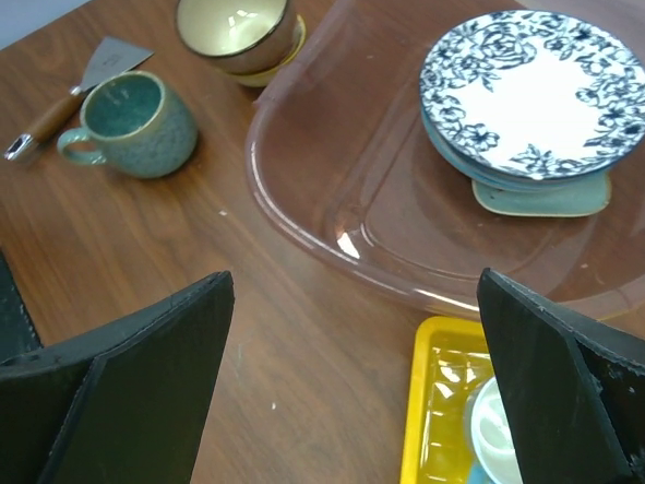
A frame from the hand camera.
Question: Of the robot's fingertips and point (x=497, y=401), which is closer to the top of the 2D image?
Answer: The robot's fingertips are nearer the top of the 2D image than point (x=497, y=401).

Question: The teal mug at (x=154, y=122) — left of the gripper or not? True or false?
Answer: True.

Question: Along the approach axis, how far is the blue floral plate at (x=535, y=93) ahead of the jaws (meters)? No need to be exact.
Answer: Looks like 0.30m.

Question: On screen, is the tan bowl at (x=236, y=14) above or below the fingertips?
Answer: In the camera image, the tan bowl at (x=236, y=14) is above the fingertips.

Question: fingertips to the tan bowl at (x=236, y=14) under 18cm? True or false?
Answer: False.

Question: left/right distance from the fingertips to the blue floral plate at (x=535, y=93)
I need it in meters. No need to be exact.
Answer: Roughly 0.18m to the right for the blue floral plate at (x=535, y=93).

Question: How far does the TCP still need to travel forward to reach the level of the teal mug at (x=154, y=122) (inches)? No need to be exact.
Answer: About 11in.

